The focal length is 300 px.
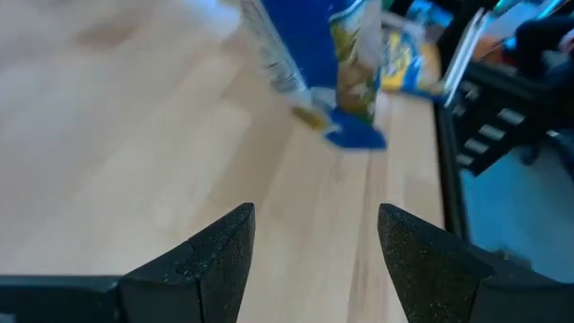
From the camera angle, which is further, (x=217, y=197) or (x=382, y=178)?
(x=382, y=178)

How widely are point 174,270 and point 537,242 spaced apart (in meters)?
2.06

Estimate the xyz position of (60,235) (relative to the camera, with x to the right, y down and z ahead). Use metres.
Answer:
(-0.162, 0.053, 0.214)

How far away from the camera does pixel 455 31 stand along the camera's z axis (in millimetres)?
505

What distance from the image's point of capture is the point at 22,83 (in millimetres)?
284

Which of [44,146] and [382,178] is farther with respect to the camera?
[382,178]

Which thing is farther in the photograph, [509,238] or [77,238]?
[509,238]

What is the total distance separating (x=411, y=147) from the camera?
395 millimetres

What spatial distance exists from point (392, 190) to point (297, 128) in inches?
5.03

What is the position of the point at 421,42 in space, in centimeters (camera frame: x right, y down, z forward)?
(22.9, -20.2, 50.8)

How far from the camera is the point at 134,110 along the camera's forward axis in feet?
0.99

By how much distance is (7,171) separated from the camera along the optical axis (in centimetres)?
23.0

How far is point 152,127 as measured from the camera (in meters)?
0.29

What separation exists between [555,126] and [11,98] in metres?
0.82

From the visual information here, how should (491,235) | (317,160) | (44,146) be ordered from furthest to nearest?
1. (491,235)
2. (317,160)
3. (44,146)

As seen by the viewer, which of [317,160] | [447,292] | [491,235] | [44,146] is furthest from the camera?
[491,235]

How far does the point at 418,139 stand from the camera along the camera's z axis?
0.41 metres

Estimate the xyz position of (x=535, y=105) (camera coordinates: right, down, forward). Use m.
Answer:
(0.456, -0.103, 0.547)

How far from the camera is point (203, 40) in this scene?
0.41 meters

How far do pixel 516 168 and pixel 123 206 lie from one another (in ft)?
7.84

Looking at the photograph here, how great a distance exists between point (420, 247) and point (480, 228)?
5.752ft

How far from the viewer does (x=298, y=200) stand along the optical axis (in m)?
0.29

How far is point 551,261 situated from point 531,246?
0.10m
